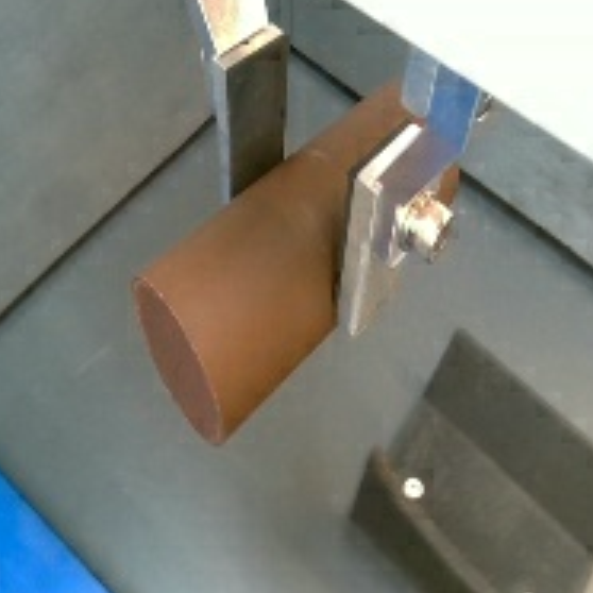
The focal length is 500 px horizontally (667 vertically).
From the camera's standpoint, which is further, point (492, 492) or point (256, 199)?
point (492, 492)

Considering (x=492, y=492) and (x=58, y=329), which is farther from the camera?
(x=58, y=329)

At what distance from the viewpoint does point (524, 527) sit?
291 millimetres

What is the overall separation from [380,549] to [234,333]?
205mm

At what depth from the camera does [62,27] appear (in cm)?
36.1

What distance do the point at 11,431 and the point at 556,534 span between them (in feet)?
1.12

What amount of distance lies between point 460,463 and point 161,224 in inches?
9.99

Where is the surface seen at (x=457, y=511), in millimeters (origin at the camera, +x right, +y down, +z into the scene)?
(95, 96, 294)

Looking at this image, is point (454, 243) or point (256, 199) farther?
point (454, 243)

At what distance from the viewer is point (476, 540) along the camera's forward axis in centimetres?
28.7

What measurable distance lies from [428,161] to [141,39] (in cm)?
33.6

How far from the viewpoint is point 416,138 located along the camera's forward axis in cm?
12.5

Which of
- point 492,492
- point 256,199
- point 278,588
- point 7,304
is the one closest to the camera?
point 256,199

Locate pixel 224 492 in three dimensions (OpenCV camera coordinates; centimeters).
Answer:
(-4.4, 9.1, 30.1)

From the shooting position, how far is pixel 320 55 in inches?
18.33

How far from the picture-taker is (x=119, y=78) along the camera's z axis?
0.39 m

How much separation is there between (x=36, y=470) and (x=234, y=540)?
13.1 centimetres

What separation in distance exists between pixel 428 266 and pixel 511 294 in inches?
2.40

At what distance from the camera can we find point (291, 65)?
1.570 feet

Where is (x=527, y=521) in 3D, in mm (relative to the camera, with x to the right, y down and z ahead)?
(136, 99, 292)

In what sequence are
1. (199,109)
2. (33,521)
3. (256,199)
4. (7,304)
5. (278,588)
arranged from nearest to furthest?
(256,199) < (33,521) < (278,588) < (7,304) < (199,109)

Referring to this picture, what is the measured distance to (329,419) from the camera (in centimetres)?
32.4

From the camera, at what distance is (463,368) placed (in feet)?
1.02
